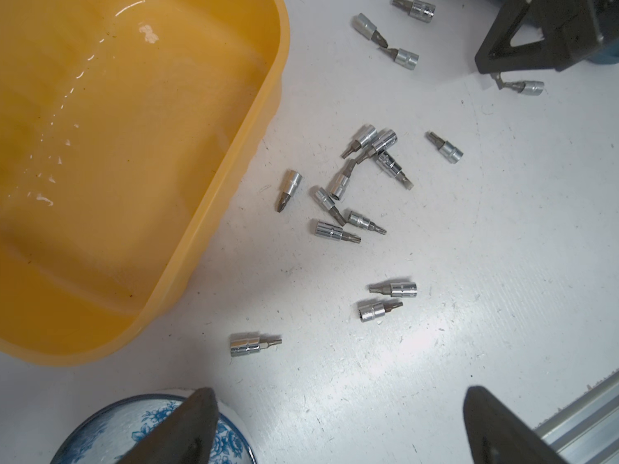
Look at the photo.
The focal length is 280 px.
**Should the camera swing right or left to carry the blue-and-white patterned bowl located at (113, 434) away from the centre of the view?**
right

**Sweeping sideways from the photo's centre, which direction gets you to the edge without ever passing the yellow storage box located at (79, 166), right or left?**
right

